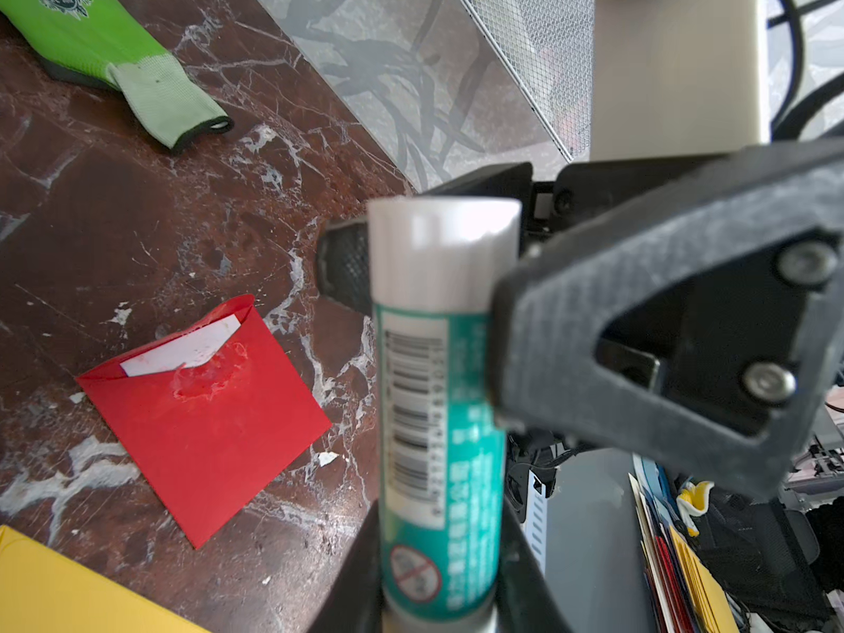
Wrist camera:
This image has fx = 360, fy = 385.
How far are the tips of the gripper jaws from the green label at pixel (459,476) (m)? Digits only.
0.053
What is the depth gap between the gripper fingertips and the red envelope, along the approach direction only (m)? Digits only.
0.111
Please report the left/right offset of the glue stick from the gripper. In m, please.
0.003 to the left
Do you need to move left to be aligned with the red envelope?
Yep
